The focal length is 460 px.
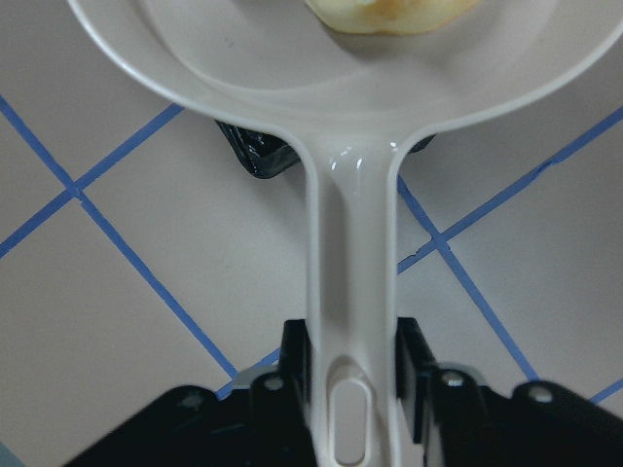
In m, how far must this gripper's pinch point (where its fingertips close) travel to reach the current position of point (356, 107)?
0.100

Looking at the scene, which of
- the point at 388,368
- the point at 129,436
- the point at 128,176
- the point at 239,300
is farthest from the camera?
the point at 239,300

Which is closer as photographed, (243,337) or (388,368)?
(388,368)

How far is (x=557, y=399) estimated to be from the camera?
0.101m

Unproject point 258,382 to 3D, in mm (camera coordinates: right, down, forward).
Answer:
(-15, 36, 109)

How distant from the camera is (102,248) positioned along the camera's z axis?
422 mm

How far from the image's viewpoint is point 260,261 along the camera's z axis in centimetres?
42.7

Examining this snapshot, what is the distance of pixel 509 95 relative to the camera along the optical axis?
165 millimetres

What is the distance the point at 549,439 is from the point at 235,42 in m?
0.180

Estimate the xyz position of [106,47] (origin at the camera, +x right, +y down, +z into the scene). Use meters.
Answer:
(-0.070, -0.061, 0.149)

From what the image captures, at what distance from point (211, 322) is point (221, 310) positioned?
0.015 m

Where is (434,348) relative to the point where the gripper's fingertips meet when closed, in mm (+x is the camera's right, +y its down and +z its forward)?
(102, 77, 291)

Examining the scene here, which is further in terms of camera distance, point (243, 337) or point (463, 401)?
point (243, 337)

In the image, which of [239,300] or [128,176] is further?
[239,300]

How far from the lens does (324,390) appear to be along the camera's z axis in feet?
0.494

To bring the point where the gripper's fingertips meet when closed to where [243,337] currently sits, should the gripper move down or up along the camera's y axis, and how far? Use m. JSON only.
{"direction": "down", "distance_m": 0.063}

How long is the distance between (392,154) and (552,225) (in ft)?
1.094

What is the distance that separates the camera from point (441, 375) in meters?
0.112

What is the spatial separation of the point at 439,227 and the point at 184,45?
29.7 centimetres

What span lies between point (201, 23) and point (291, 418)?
0.168 metres

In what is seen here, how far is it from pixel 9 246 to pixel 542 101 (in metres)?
0.502

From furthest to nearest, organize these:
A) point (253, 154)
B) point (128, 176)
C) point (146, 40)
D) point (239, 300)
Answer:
1. point (239, 300)
2. point (128, 176)
3. point (253, 154)
4. point (146, 40)

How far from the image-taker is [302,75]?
0.648 feet

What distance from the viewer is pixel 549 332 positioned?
44.8cm

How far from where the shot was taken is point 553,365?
0.456 meters

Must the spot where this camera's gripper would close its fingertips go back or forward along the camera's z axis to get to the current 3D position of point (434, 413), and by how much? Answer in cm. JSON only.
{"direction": "back", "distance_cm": 6.4}

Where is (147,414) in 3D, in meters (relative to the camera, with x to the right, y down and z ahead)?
(-0.037, 0.039, 0.097)
